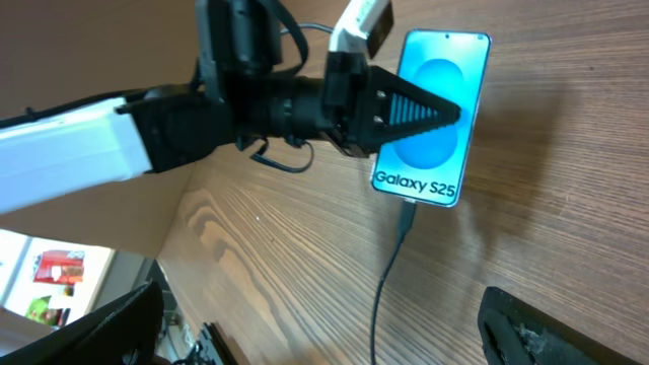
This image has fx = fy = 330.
1. I'm aiming for the phone at (420, 163): left or right from here?
right
2. Forward gap along the gripper's axis between gripper tips and the phone at (420, 163), in m?
0.176 metres
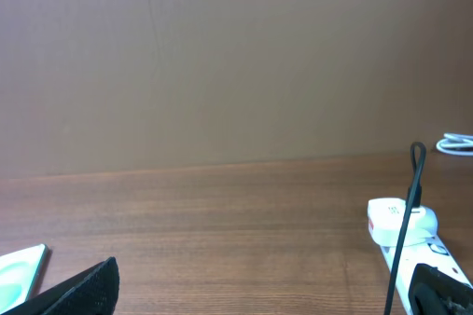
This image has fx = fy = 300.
3. I'm aiming for the phone at (3, 288): left or right from here?
left
4. Forward gap along the gripper's axis between gripper tips and the phone at (3, 288), in m?
0.194 metres
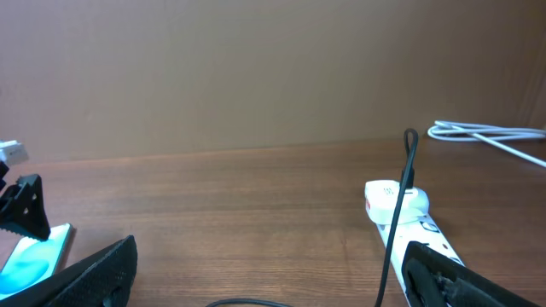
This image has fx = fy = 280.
5. I'm aiming for the phone at (35, 258): left or right from here?
left
6. Forward gap along the gripper's axis between gripper tips and the phone at (35, 258), in m?
0.200 metres
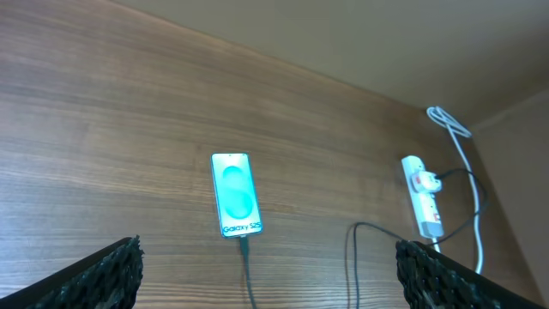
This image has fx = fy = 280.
7. I'm aiming for the phone at (238, 213): left or right from here?
left
8. Forward gap along the gripper's axis between gripper tips and the phone at (238, 213), in m?
0.295 metres
